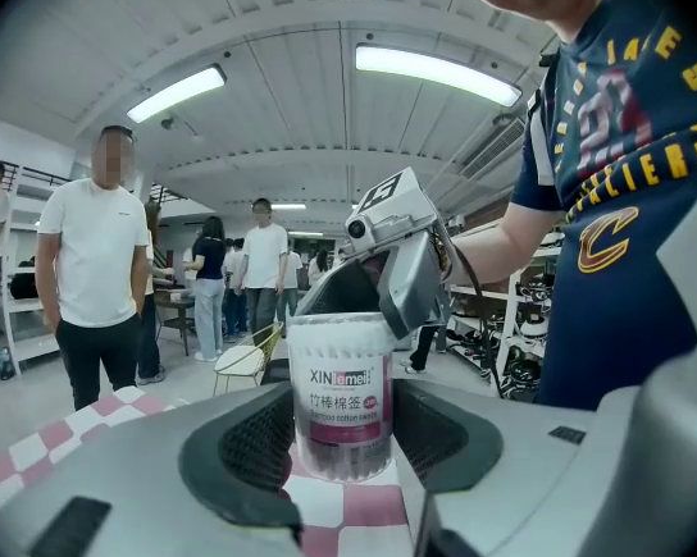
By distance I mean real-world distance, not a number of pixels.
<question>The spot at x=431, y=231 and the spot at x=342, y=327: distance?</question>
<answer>A straight line from the spot at x=431, y=231 to the spot at x=342, y=327 would be 0.12 m long.</answer>
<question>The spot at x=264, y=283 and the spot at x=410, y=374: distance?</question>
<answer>A straight line from the spot at x=264, y=283 to the spot at x=410, y=374 would be 1.95 m long.</answer>
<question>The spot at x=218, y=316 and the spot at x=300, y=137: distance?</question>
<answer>A straight line from the spot at x=218, y=316 to the spot at x=300, y=137 would be 2.52 m long.</answer>
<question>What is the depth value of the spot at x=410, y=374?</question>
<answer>The photo places the spot at x=410, y=374 at a depth of 2.06 m.</answer>
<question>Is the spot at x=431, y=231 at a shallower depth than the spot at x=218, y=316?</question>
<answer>yes</answer>
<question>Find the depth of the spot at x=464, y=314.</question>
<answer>Measured from the camera, the spot at x=464, y=314 is 2.79 m away.</answer>
